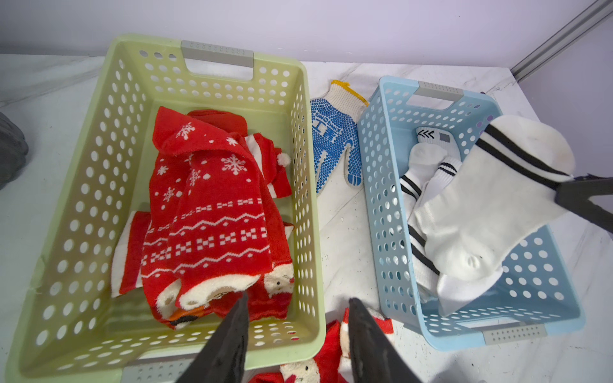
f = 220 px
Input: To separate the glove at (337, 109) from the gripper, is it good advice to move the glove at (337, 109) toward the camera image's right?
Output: Yes
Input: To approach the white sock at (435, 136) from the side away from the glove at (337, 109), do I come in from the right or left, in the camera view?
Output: Right
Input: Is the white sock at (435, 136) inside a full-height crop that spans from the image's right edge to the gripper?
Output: Yes
